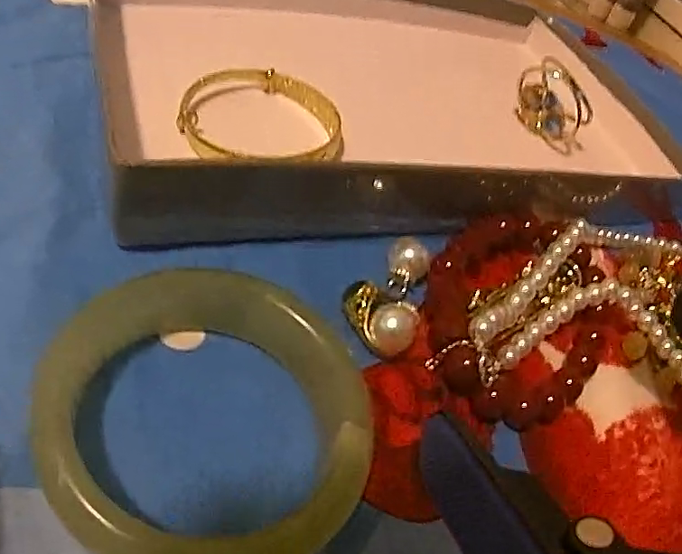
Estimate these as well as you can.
Which one is more in the foreground, the spot at pixel <163, 518> or the spot at pixel <425, 243>?
the spot at pixel <163, 518>
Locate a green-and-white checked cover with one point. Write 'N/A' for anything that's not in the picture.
N/A
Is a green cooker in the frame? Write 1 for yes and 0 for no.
0
I'm trying to figure out if the shallow grey tray @ <284, 211> or the spot at pixel <12, 328> is closer to the camera. Which? Write 'N/A' for anything that's not in the picture.
the spot at pixel <12, 328>
